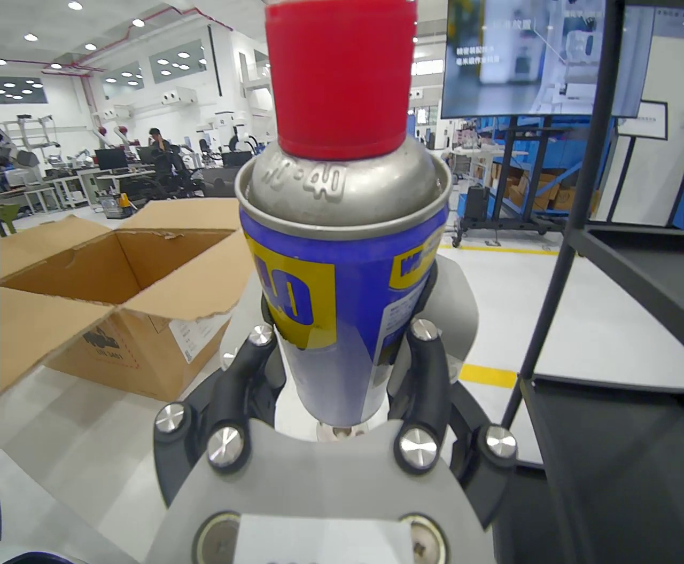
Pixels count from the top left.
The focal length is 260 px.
The distance from the camera to the box @ (106, 278) comes out to 0.51 m.
The distance from the camera to the point at (523, 218) comes out to 2.23 m.
The distance from the camera to the point at (494, 417) comes out to 0.84 m.
The distance from the camera to the spray can @ (342, 240) comes out to 0.06 m.
The distance from the camera to the point at (476, 81) comes out to 1.80 m.
The distance from the camera to the point at (103, 330) comes out to 0.29 m.
